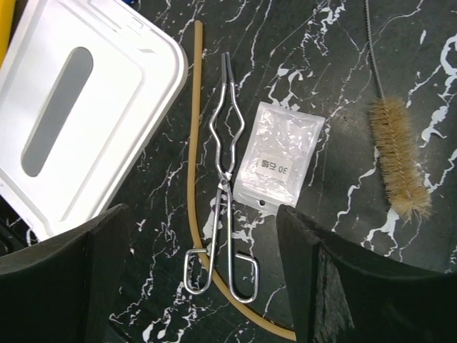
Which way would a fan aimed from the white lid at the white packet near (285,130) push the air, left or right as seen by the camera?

right

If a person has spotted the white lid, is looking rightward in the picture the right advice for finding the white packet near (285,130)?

yes

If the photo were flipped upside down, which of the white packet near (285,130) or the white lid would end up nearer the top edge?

the white packet

